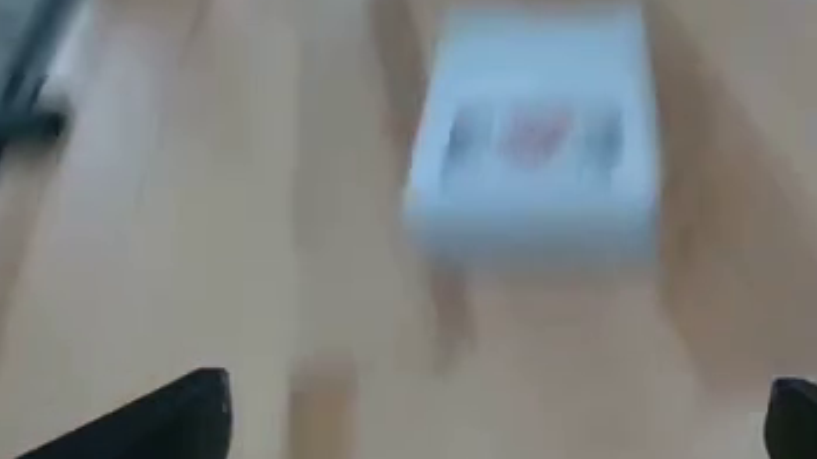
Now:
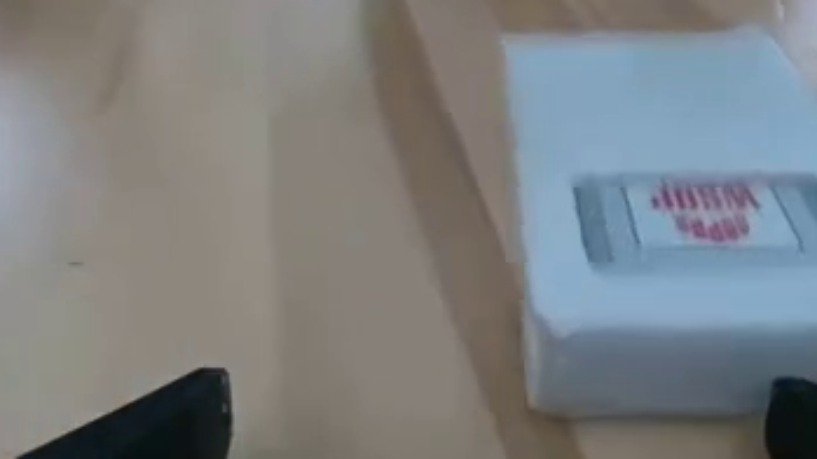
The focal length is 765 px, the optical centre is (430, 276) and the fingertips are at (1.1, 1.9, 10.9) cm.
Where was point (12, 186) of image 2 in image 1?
[132, 110]
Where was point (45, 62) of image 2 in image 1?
[147, 14]
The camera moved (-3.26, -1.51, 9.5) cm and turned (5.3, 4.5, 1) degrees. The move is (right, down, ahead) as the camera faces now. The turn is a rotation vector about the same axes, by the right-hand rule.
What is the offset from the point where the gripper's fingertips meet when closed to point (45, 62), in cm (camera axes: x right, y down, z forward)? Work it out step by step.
Same point in image 1: (147, 14)
Lens distortion: small
Corrected for the turn = (147, 14) rotated by (-5.3, -4.5, -1) degrees = (81, 89)
Shift in x = 81 - 45 = 36 px
Pixels from centre = 81 - 430 = -349 px
Depth = (focal length * move right - pixels from centre * move ahead) / shift = (765 * (-3.26) - (-349) * 9.5) / 36 = (-2493.9 - (-3315.5)) / 36 = 821.6 / 36 = 22.8 cm
Right of the camera = (x - centre x) * depth / focal length = (45 - 430) * 22.8 / 765 = -11.5 cm
Down from the camera = (y - centre y) * depth / focal length = (62 - 276) * 22.8 / 765 = -6.4 cm
Offset = (right, down, depth) - fingertips = (-11.5, -6.4, 22.8) - (1.1, 1.9, 10.9) = (-12.6, -8.3, 11.9) cm
If I closed now, would that point be between the fingertips? no
